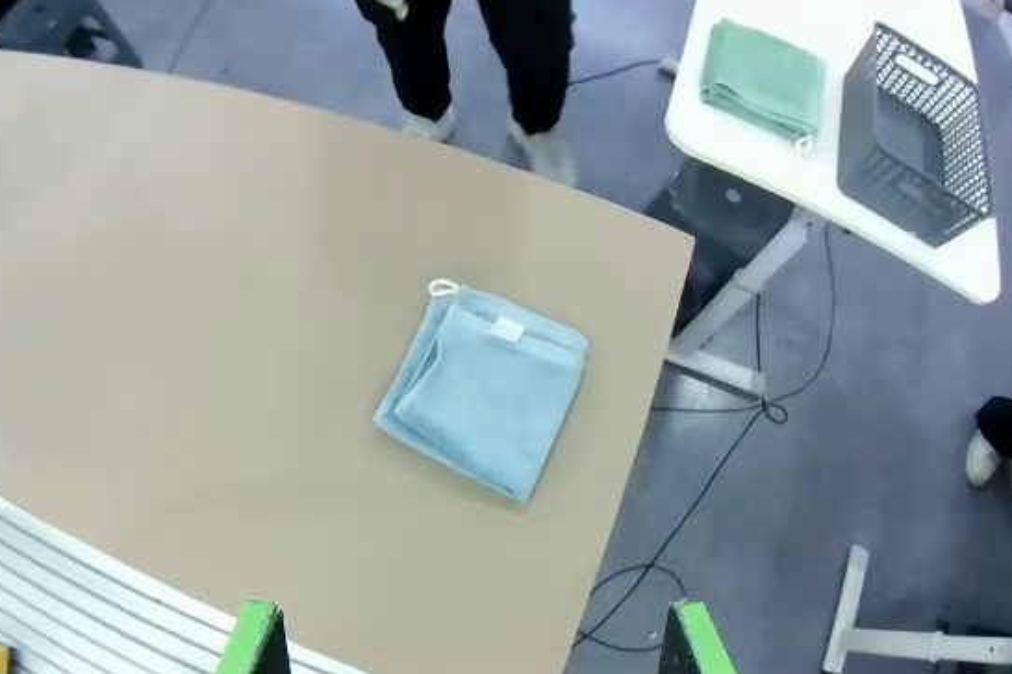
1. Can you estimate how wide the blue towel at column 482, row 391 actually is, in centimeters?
17.7 centimeters
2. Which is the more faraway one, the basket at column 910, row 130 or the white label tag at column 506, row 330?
the basket
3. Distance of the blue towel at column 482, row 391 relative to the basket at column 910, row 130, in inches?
34.1 inches
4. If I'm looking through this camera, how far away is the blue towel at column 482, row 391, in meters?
0.685 meters
